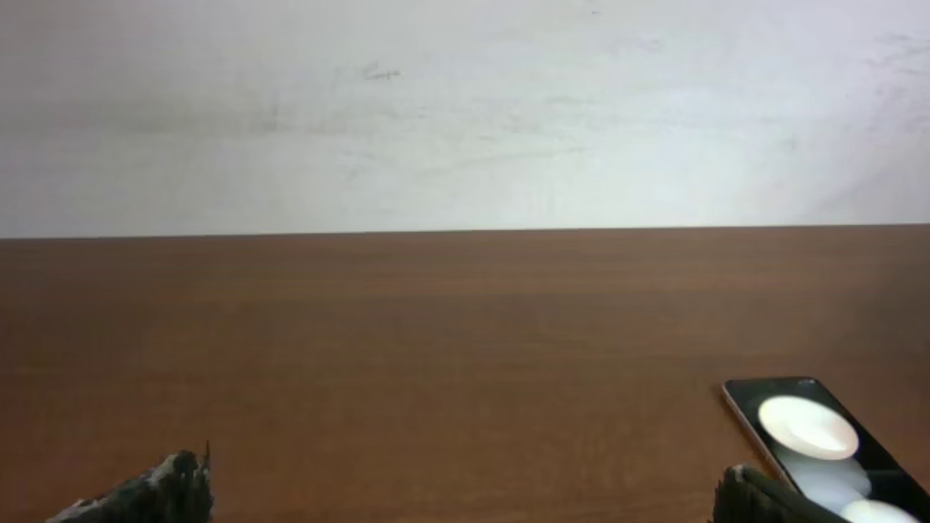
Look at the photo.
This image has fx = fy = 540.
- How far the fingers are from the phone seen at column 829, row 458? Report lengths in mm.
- The phone seen at column 829, row 458 is 320 mm away.
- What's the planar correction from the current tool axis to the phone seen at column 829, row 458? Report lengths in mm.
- It's 216 mm to the right and 156 mm down in the gripper's frame.
